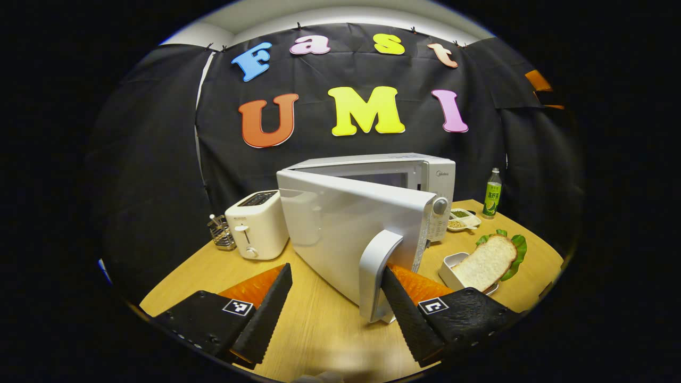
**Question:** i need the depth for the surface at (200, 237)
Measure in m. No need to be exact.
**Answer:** It's about 0.62 m away.

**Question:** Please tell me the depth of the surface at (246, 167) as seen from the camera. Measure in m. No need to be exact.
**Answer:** Estimated at 0.69 m.

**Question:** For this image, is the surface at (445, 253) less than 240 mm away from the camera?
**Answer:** Nope

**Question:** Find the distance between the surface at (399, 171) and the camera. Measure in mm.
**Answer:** Estimated at 345 mm.

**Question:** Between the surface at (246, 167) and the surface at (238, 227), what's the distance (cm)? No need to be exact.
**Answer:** Estimated: 46 cm.

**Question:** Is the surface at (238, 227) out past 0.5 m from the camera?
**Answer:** Nope

